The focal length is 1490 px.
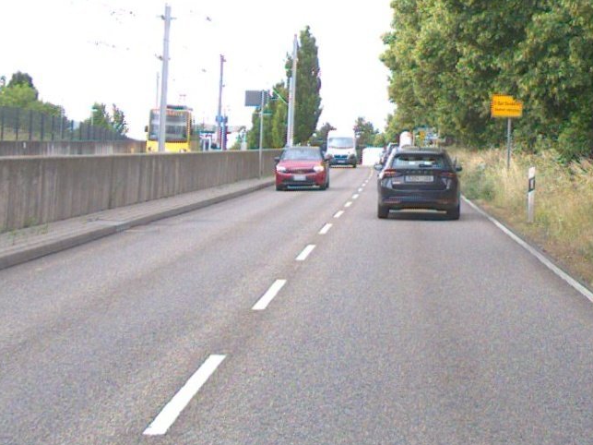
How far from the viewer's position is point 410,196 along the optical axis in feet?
99.3

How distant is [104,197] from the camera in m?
29.3

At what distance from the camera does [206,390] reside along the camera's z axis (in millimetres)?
9641

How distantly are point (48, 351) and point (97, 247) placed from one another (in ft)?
36.4

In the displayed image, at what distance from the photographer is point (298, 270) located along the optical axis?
1851 cm

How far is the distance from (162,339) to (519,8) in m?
26.8

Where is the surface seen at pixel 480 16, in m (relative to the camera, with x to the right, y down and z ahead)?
(4.34, -4.66, 34.95)

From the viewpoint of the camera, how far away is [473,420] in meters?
8.51

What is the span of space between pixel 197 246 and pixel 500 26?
1434 cm

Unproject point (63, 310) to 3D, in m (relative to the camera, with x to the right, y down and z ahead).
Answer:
(-2.15, 0.77, 14.15)

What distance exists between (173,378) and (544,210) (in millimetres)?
21707

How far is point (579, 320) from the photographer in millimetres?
13380

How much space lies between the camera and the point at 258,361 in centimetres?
1079

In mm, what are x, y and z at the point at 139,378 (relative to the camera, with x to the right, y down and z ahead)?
(-1023, 976, 10028)

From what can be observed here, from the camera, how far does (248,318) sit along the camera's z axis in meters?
13.6

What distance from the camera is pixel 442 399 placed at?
9.28 metres
